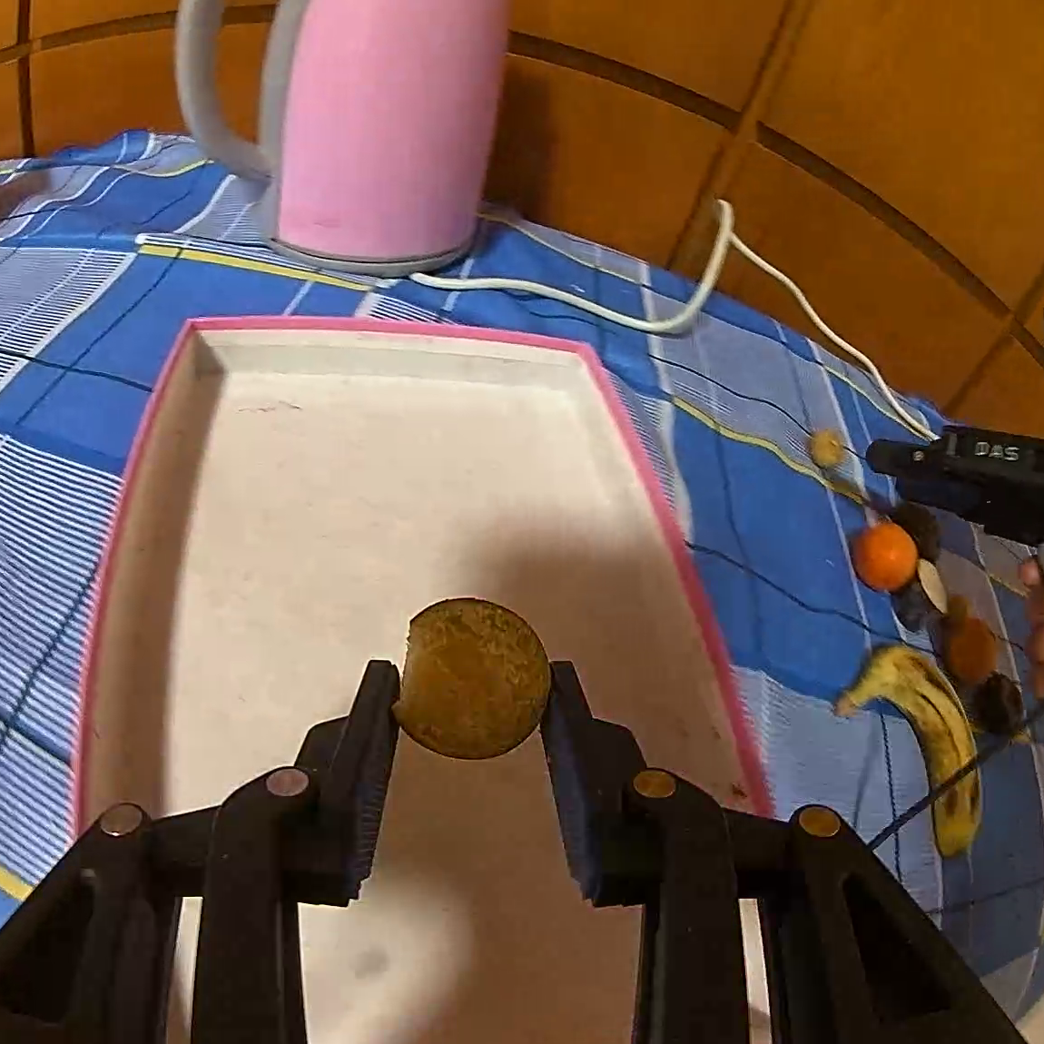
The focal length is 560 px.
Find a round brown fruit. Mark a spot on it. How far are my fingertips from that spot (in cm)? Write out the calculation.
Where the fingertips would meet: pixel (465, 673), depth ≈ 13.1 cm
Round brown fruit: pixel (475, 677), depth ≈ 9.9 cm
Ahead = object depth - fingertip depth = 9.9 - 13.1 = -3.2 cm
Right of the fingertips ≈ 0.2 cm
Down from the fingertips ≈ -0.8 cm
Straight-line distance = sqrt(ahead^2 + right^2 + down^2) = sqrt((-3.2)^2 + 0.2^2 + (-0.8)^2) = 3.3 cm
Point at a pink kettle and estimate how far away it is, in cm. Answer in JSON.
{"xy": [380, 79], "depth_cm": 20.9}
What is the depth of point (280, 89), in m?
0.213
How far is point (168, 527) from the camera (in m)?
0.179
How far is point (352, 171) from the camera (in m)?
0.249
